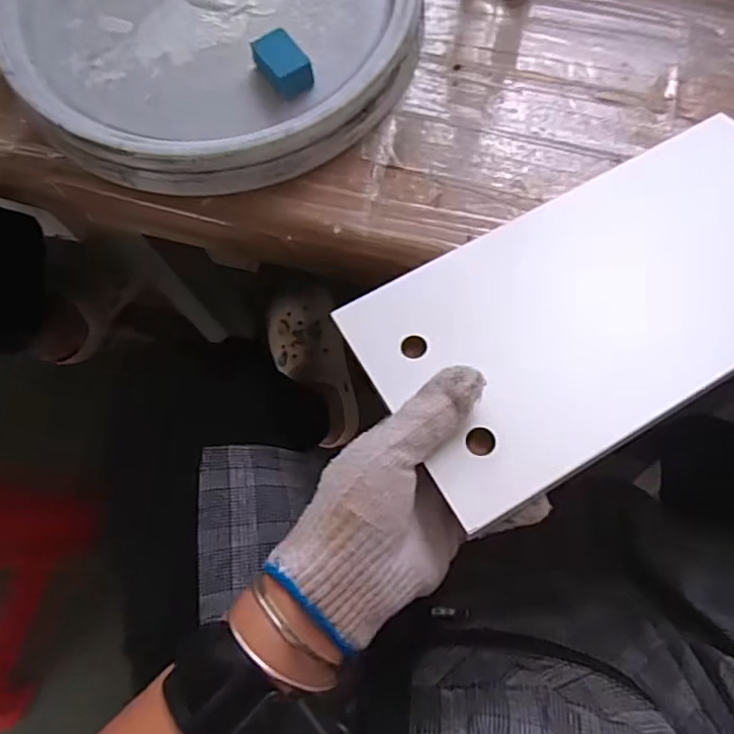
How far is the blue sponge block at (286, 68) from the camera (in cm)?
37.6
